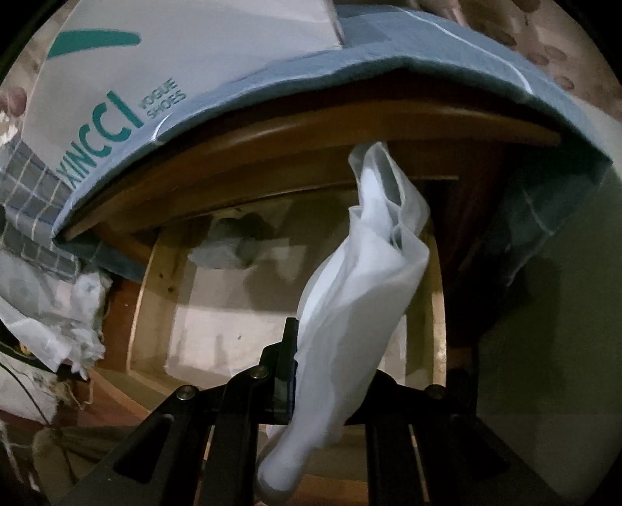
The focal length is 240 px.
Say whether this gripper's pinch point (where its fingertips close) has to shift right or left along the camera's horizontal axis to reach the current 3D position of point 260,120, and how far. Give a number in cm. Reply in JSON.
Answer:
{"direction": "left", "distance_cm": 2.0}

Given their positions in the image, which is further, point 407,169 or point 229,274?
point 229,274

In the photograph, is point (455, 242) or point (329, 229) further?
point (329, 229)

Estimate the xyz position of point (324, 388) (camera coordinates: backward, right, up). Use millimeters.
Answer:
(-69, 5, -40)

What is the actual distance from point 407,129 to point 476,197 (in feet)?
0.343

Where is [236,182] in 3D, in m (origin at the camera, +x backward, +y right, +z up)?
(-0.154, -0.050, 0.056)

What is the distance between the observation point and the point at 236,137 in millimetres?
83

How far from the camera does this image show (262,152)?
0.089 metres

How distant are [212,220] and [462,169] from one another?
37.5cm

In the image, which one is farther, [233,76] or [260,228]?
[260,228]

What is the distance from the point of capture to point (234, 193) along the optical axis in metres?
0.165

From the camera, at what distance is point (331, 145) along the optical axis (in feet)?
0.274

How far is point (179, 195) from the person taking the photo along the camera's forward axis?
16.7cm

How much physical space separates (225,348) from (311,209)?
0.722ft

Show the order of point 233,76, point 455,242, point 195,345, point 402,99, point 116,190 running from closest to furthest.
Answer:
point 402,99, point 233,76, point 116,190, point 455,242, point 195,345

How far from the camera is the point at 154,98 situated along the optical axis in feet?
0.299

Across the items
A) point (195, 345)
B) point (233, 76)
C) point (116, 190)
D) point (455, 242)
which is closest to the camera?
point (233, 76)

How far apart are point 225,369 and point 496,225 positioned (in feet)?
1.073

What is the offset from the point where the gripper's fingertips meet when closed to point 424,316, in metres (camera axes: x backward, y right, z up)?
(-0.077, 0.108, -0.013)

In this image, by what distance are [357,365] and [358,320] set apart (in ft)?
0.049

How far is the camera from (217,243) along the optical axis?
302 mm

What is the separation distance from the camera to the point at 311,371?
0.074 meters

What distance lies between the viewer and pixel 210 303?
0.318m

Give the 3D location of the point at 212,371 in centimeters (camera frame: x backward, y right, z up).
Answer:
(-27.3, -12.7, -14.1)

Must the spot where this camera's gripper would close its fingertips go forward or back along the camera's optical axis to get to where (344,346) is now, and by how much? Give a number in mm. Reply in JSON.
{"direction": "back", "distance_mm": 60}

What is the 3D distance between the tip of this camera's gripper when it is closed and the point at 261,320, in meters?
0.169
